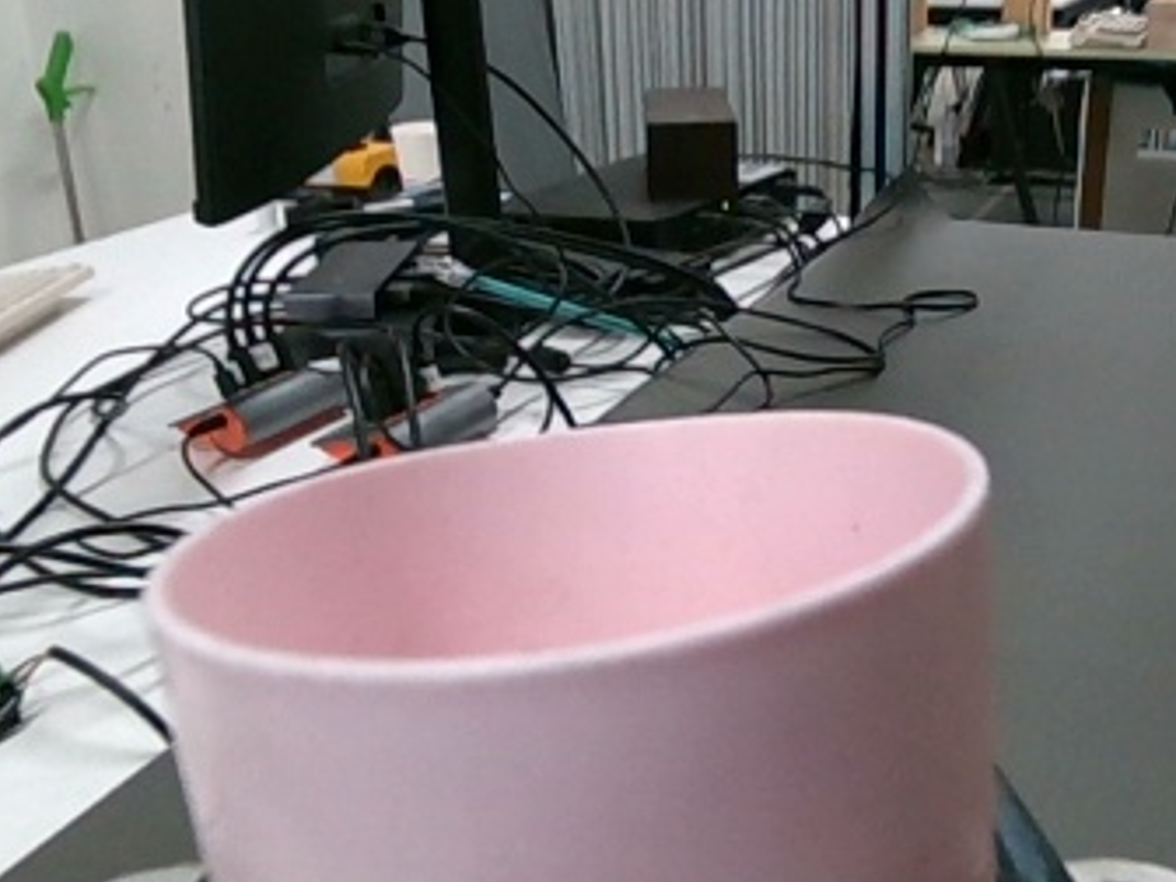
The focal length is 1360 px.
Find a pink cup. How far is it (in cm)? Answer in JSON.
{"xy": [586, 740], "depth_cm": 8.1}
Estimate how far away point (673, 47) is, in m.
2.626
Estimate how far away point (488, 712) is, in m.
0.080
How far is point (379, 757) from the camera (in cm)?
8.2
